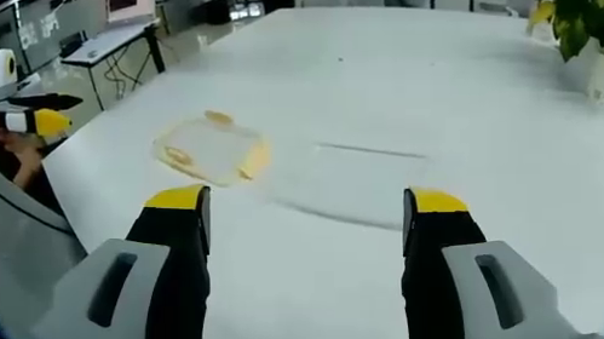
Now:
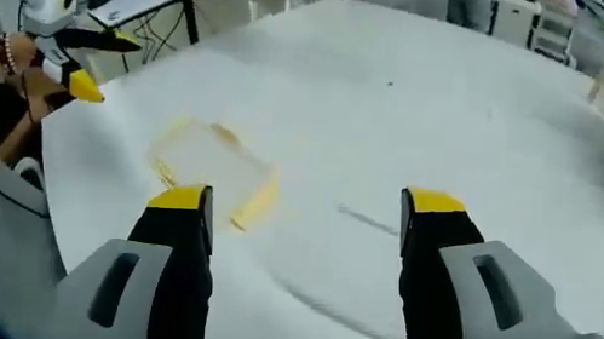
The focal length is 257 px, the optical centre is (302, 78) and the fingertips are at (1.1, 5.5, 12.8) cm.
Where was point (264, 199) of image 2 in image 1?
[261, 154]
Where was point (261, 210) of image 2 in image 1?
[259, 163]
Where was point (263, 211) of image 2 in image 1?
[260, 163]
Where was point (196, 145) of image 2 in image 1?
[195, 134]
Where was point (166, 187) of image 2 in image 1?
[176, 170]
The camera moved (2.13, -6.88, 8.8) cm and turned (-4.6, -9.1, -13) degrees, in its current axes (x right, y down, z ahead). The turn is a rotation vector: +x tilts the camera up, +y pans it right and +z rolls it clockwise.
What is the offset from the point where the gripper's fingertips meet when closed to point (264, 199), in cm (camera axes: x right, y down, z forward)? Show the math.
Match in image 1: (261, 154)
Lens distortion: too large to triangulate
Depth ≈ 26.5 cm
Right of the camera ≈ -4.2 cm
Down from the camera ≈ 13.6 cm
From the fingertips = (right, down, depth) − fingertips = (-4.2, 13.6, 26.5) − (1.1, 5.5, 12.8) = (-5.3, 8.1, 13.7) cm
If I closed now, would that point be between the fingertips? no
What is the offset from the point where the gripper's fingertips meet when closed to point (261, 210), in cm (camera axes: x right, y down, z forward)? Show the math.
Match in image 1: (259, 163)
Lens distortion: too large to triangulate
Depth ≈ 25.1 cm
Right of the camera ≈ -4.4 cm
Down from the camera ≈ 14.5 cm
From the fingertips = (right, down, depth) − fingertips = (-4.4, 14.5, 25.1) − (1.1, 5.5, 12.8) = (-5.5, 9.0, 12.3) cm
If I closed now, would that point be between the fingertips? no
